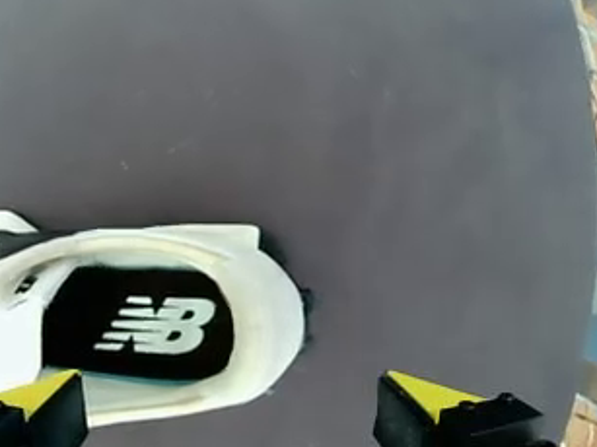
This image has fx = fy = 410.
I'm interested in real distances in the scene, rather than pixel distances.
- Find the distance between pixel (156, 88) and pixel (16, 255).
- 5.6 inches.
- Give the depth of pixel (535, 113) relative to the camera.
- 11.4 inches.
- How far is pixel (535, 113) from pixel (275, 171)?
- 8.8 inches.
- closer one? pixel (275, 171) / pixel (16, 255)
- Pixel (16, 255).
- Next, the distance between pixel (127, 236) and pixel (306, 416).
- 6.5 inches.
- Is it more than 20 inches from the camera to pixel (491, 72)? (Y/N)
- N.
